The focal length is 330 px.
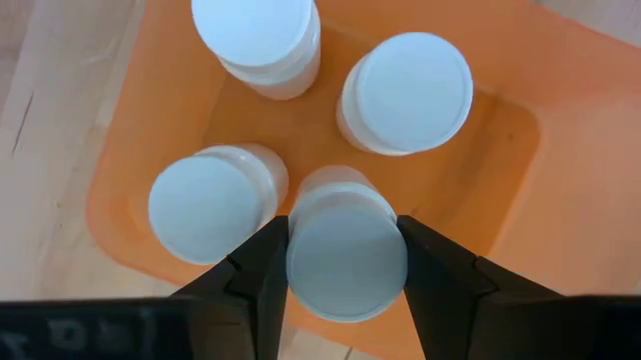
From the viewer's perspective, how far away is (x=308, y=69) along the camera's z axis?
0.417 feet

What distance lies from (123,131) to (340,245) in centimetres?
14.2

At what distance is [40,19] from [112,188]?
9.2 cm

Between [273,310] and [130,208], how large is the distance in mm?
132

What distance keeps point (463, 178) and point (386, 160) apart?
4.2 centimetres

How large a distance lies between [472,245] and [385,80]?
0.400 ft

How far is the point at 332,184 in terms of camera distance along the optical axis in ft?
0.36

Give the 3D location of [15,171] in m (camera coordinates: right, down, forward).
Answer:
(-0.162, -0.004, 0.173)

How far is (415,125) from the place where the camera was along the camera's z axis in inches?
3.87

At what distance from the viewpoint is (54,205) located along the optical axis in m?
0.17

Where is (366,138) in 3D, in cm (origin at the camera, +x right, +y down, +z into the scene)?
(1.6, -1.4, 10.8)

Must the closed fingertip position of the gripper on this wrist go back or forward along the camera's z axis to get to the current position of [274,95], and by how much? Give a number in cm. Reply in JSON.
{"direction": "forward", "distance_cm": 4.2}

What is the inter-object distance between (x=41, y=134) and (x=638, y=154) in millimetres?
317

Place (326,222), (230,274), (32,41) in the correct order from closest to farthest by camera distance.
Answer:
(230,274) → (326,222) → (32,41)

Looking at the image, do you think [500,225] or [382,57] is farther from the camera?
[500,225]

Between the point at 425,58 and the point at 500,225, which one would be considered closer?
the point at 425,58

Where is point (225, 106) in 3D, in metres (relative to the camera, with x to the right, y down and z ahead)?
(-0.048, -0.038, 0.168)

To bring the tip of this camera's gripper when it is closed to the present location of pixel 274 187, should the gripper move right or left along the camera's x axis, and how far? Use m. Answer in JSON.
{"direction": "left", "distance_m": 0.027}

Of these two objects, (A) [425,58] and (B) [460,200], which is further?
(B) [460,200]

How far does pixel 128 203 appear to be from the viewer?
175 millimetres

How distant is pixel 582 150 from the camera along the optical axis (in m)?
0.17

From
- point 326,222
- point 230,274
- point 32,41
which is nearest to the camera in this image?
point 230,274

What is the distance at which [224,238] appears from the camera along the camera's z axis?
10.2 centimetres

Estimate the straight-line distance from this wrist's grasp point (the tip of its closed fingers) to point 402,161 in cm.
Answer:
7.6

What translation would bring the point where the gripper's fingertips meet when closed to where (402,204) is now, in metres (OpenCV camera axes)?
(0.034, -0.005, 0.065)

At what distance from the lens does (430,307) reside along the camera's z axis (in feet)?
0.26

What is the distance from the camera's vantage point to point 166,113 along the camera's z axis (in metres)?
0.17
